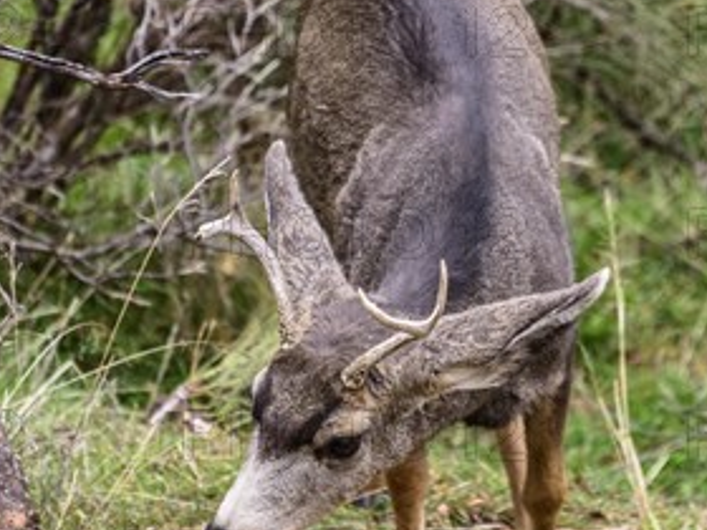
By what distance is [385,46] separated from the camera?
43.1 ft

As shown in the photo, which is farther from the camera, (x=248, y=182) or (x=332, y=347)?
(x=248, y=182)

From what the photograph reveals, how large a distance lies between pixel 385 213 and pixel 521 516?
1229 mm

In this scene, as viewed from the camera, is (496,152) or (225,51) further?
(225,51)

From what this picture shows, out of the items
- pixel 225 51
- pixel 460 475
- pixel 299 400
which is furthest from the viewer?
pixel 225 51

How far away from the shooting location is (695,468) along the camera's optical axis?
55.0 feet

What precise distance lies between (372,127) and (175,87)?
3621mm

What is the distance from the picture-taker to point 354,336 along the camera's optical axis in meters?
10.6

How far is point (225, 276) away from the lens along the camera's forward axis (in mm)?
16322

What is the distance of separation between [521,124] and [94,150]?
158 inches

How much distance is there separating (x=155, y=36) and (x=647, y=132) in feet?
15.3

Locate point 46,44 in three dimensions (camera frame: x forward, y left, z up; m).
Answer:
(15.78, 1.05, 0.76)

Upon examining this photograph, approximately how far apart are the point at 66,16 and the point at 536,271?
426 cm

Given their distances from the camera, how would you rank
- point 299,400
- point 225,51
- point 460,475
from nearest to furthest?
point 299,400
point 460,475
point 225,51

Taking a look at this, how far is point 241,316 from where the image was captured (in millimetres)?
16555

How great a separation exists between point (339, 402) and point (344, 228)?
2269 mm

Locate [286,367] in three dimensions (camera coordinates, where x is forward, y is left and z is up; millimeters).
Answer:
(10620, 155, -236)

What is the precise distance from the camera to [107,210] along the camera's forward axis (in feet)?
53.8

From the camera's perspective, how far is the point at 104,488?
12.3 metres

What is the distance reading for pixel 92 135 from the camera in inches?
634

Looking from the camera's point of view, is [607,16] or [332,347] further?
[607,16]

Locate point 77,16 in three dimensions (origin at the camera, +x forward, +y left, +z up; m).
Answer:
(15.74, 0.95, 0.85)

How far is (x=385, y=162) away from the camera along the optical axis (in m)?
12.6
